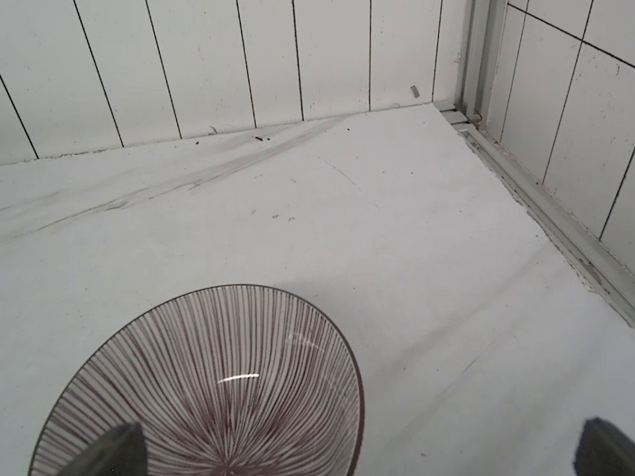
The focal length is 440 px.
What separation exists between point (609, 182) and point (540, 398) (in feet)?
0.605

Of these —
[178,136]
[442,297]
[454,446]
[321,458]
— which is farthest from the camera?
[178,136]

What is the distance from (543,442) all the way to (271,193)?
0.823 ft

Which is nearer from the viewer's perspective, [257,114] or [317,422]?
[317,422]

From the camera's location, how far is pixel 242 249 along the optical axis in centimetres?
32.2

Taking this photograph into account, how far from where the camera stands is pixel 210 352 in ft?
0.709

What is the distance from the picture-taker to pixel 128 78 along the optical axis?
41.8cm

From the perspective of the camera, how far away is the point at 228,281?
30.0 cm

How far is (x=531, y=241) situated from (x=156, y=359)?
0.826 ft

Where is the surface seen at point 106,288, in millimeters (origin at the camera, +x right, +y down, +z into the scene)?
(-135, 29, 305)

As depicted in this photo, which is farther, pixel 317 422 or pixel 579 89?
pixel 579 89

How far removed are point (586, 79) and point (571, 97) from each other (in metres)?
0.021

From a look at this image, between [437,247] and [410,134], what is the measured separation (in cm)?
16.2

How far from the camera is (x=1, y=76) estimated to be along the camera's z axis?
40.1 centimetres

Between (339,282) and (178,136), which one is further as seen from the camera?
(178,136)

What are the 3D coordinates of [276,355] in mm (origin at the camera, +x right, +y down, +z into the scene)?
(-18, 50, 213)

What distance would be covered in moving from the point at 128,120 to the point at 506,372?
1.282 feet

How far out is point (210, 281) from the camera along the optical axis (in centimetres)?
30.1

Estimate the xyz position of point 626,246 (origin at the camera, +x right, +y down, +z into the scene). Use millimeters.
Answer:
(233, 6, 313)

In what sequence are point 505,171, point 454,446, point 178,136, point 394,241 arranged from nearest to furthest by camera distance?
1. point 454,446
2. point 394,241
3. point 505,171
4. point 178,136

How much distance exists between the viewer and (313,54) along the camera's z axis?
0.431 meters

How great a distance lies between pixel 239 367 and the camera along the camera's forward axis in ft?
0.715

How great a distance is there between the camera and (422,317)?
26.6cm
